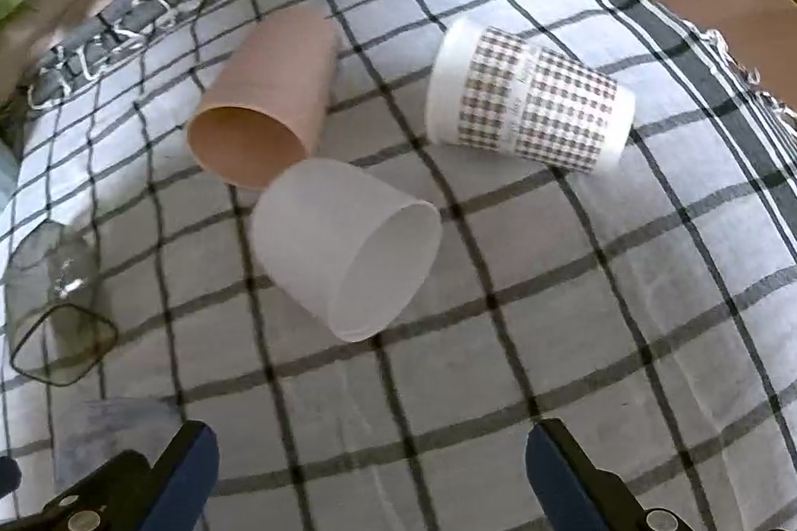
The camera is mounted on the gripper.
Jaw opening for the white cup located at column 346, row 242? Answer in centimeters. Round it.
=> 8 centimeters
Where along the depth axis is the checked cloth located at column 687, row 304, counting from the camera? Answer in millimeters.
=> 188 millimeters
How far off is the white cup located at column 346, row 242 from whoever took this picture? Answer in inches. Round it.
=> 7 inches
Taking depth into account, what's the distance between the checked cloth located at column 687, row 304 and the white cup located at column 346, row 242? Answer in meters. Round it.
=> 0.16 meters
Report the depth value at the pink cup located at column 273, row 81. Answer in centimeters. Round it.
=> 22 centimeters
